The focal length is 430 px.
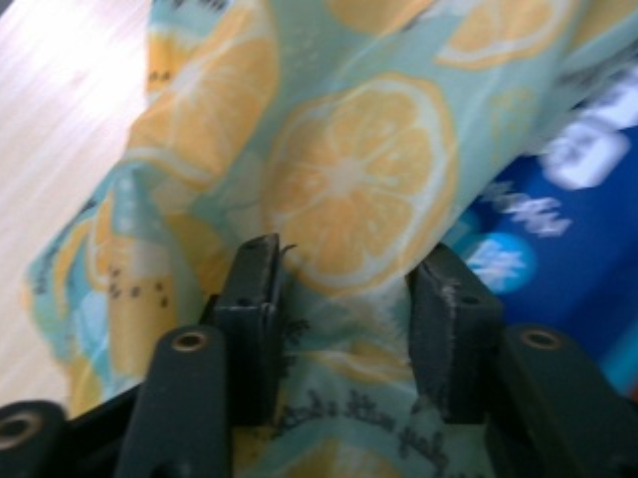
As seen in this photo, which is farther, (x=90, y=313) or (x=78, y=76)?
(x=78, y=76)

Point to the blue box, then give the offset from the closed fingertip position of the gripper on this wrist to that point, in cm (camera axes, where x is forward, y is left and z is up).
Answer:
(625,200), offset (-1.2, -6.5, 1.7)

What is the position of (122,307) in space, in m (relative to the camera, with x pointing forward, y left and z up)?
(0.088, 0.041, -0.014)

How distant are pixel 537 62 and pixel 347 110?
4.2 centimetres

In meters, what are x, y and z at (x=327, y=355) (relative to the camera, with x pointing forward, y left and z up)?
(0.091, -0.002, -0.024)

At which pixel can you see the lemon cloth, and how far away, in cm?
(353, 168), 10.0 cm

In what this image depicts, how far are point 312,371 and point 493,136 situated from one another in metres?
0.060

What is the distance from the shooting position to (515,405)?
2.46 inches

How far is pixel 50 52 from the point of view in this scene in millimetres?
232

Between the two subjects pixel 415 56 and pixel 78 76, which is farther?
pixel 78 76

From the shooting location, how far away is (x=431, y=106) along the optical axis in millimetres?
94

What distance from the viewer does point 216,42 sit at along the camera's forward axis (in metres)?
0.117

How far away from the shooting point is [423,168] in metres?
0.092

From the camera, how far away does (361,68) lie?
10.9cm

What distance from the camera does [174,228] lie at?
0.101 m

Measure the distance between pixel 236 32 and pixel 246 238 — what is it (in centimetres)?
5.3

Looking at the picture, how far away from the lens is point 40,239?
0.204 meters

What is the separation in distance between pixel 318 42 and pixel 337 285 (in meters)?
0.063

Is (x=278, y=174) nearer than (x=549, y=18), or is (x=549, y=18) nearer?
(x=549, y=18)
